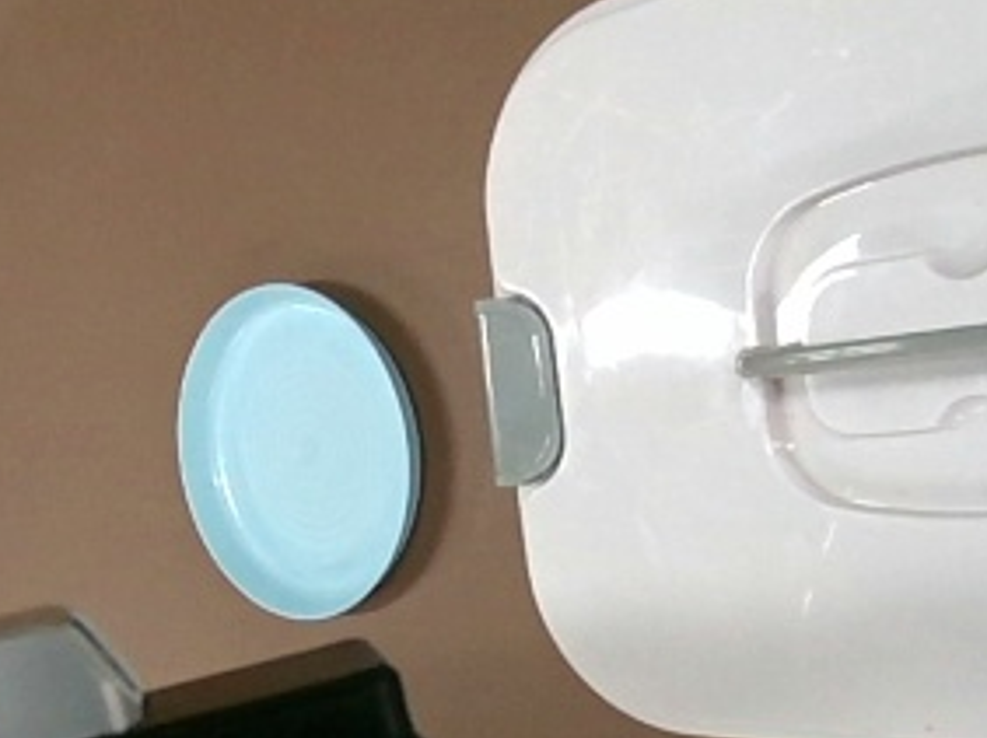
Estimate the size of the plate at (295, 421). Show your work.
True size ≈ 18.2 cm
Opposite edges: (299, 288), (299, 617)
Size in the image = 617 − 288 = 329 px
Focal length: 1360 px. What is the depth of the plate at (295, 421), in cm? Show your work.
Distance from the camera = focal length × true size / size in the image = 1360 × 18.2 / 329 = 75.2 cm
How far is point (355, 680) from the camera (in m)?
0.096
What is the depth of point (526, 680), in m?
0.672
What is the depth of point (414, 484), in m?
0.690
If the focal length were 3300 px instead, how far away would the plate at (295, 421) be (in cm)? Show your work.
Distance from the camera = focal length × true size / size in the image = 3300 × 18.2 / 329 = 182.6 cm
